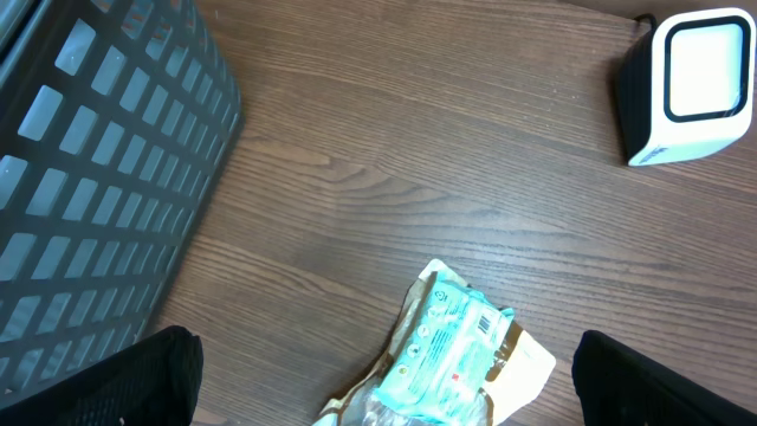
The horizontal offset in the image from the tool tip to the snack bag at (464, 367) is 73 mm to the right.
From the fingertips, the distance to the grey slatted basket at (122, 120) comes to 228 mm.
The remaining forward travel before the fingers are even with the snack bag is 170 mm.
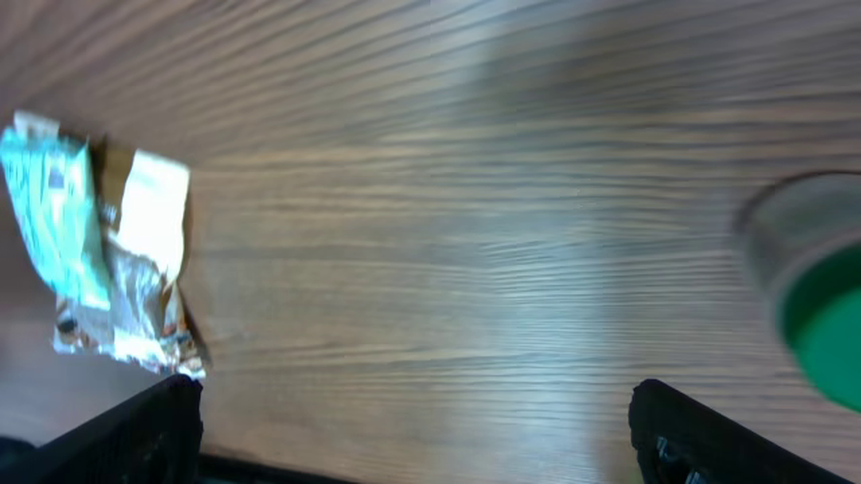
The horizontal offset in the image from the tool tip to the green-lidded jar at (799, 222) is 159 mm to the right.
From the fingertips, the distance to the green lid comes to 151 mm.
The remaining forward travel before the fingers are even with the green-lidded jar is 101 mm.
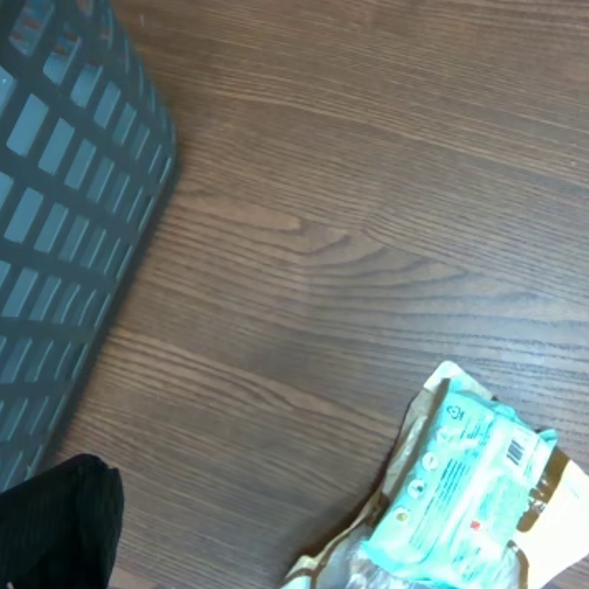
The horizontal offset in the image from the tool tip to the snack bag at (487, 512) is 73 mm to the right.
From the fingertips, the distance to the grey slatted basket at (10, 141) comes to 226 mm.
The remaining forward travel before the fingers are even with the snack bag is 171 mm.
